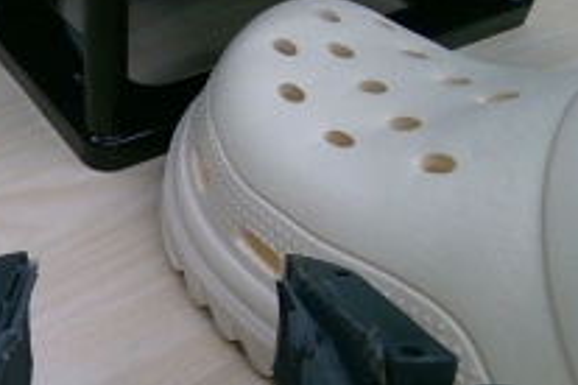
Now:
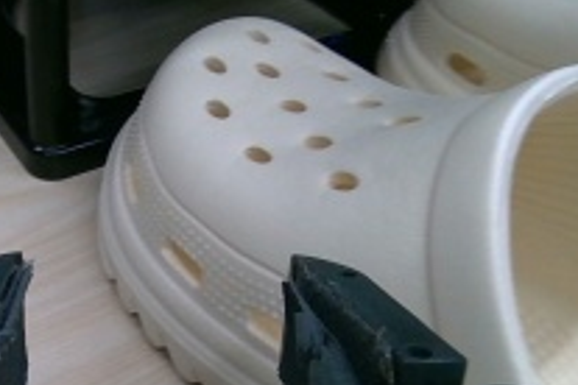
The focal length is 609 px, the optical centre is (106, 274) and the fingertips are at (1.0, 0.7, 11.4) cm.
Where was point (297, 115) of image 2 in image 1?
[378, 96]
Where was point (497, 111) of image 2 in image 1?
out of view
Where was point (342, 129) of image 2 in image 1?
[429, 109]
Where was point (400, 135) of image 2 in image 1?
[499, 113]
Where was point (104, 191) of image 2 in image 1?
[168, 180]
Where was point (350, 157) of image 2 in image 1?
[443, 138]
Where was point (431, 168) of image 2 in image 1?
[542, 147]
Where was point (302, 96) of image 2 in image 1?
[382, 76]
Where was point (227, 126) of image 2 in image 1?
[302, 110]
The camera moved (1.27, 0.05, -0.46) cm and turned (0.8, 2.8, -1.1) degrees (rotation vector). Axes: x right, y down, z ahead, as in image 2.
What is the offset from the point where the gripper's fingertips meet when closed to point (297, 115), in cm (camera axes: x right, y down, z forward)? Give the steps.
In image 1: (378, 96)
Lens distortion: small
With the camera's turn undone = (378, 96) rotated by (-0.8, -2.8, 1.1) degrees = (345, 114)
Disparity in x = 345 - 297 = 48 px
Pixels from centre = 345 - 106 = 239 px
Depth = (focal length * move right - pixels from centre * move ahead) / disparity = (609 * 1.27 - 239 * (-0.46)) / 48 = (773.43 - (-109.94)) / 48 = 883.37 / 48 = 18.4 cm
Right of the camera = (x - centre x) * depth / focal length = (297 - 106) * 18.4 / 609 = 5.8 cm
Down from the camera = (y - centre y) * depth / focal length = (115 - 274) * 18.4 / 609 = -4.8 cm
Offset = (right, down, depth) - fingertips = (5.8, -4.8, 18.4) - (1.0, 0.7, 11.4) = (4.8, -5.5, 7.0) cm
Would the fingertips close on that exact spot? no
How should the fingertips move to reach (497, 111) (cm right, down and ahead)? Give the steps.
In image 1: out of view, so can't triangulate
Depth by eye ≈ 13.1 cm
Right of the camera = (x - centre x) * depth / focal length = (497 - 106) * 13.1 / 609 = 8.4 cm
Down from the camera = (y - centre y) * depth / focal length = (111 - 274) * 13.1 / 609 = -3.5 cm
Offset = (right, down, depth) - fingertips = (8.4, -3.5, 13.1) - (1.0, 0.7, 11.4) = (7.4, -4.2, 1.7) cm
Would the fingertips close on that exact spot? no
